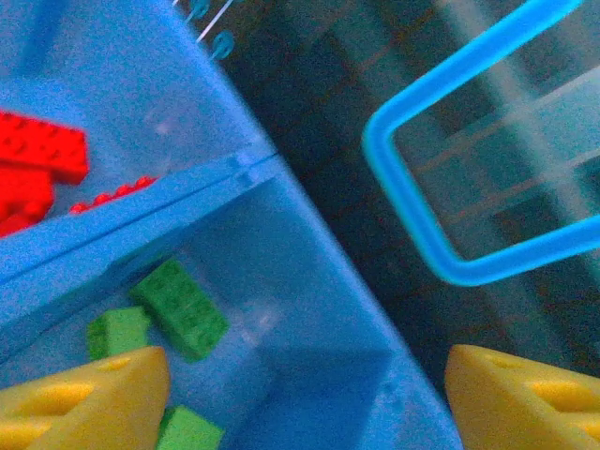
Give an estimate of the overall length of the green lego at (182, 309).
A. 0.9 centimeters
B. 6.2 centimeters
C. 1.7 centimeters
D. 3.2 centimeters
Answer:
B.
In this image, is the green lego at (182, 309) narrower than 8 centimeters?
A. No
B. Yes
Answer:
B.
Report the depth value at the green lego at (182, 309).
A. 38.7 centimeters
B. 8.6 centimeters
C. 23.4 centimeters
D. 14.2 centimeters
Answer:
C.
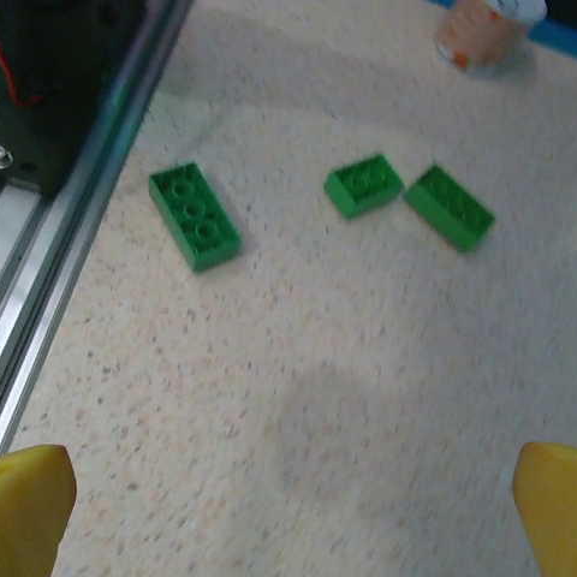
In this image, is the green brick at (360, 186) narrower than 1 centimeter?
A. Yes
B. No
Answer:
B.
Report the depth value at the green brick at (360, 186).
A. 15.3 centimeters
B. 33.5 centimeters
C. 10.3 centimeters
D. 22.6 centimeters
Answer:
B.
